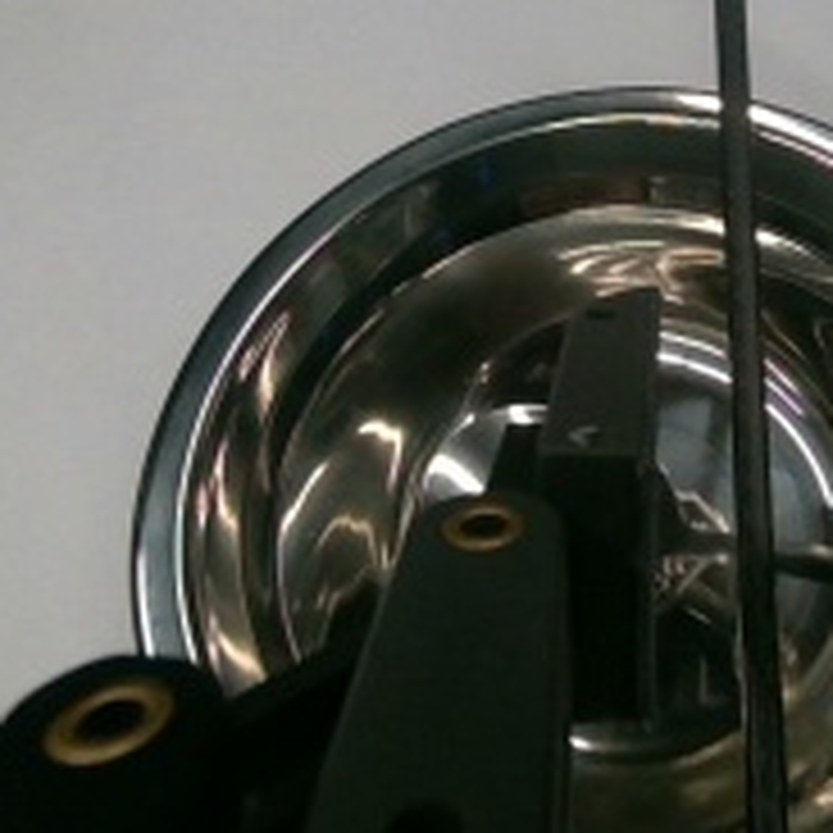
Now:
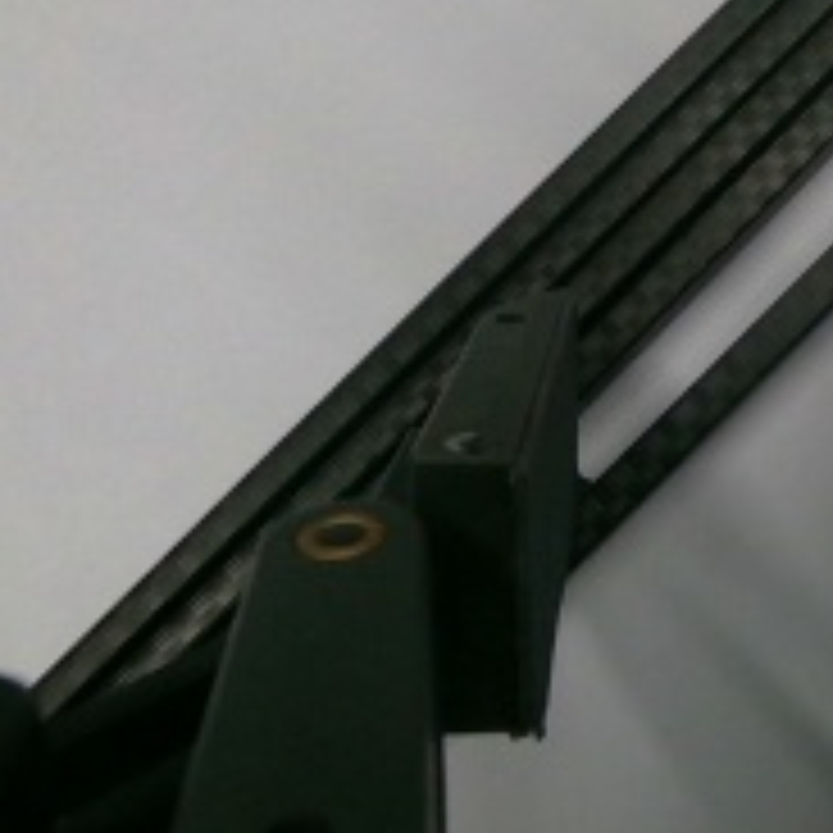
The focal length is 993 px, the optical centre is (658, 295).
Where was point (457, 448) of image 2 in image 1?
on the gripper
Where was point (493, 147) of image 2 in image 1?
out of view
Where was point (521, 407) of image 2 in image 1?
on the gripper
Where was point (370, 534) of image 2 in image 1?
on the gripper
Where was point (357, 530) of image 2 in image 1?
on the gripper
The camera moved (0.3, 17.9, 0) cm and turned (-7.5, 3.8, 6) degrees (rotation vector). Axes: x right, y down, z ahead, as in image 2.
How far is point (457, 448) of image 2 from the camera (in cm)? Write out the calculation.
Match in image 1: it moves with the camera, so can't triangulate
Depth ≈ 6.9 cm
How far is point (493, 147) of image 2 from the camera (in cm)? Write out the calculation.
Match in image 1: out of view, so can't triangulate
Depth ≈ 13.2 cm
